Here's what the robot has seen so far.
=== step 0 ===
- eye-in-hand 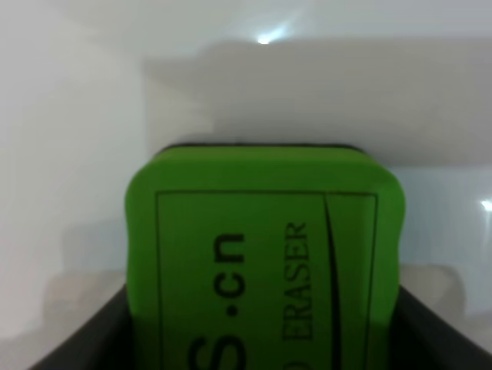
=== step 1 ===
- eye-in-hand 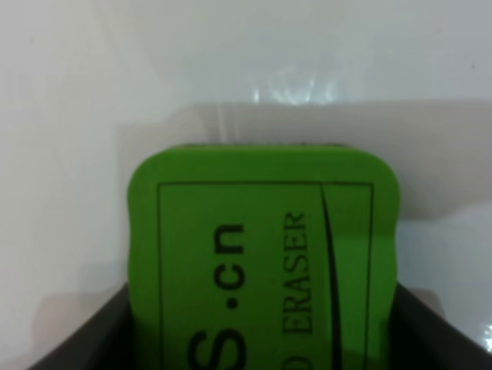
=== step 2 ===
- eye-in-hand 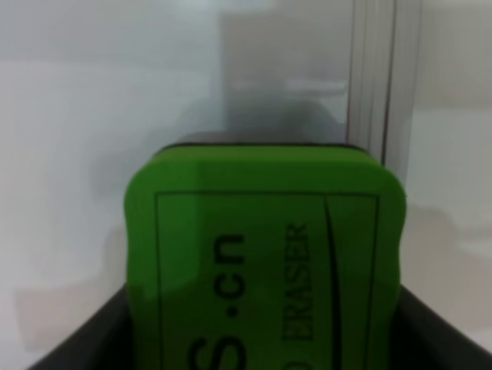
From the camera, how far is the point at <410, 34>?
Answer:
0.136m
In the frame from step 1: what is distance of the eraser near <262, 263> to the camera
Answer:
0.096m
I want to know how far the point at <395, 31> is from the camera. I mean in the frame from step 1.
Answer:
0.117m
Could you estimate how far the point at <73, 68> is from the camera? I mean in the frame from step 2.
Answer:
0.135m
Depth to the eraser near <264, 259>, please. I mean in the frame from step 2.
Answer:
0.094m
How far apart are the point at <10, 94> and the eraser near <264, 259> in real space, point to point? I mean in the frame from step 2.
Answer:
0.094m
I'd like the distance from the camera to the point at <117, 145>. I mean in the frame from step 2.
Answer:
0.143m
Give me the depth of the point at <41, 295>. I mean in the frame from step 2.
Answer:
0.162m
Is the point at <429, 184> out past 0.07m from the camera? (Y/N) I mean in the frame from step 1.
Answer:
Y
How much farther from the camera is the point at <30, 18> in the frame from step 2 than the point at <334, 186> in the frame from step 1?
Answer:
0.035m
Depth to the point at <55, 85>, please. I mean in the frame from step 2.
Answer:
0.136m
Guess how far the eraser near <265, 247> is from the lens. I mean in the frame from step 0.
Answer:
0.095m
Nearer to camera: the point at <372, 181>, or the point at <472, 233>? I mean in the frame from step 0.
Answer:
the point at <372, 181>
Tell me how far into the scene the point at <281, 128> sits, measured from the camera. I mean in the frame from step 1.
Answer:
0.122m
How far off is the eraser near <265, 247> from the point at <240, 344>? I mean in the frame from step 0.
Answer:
0.021m
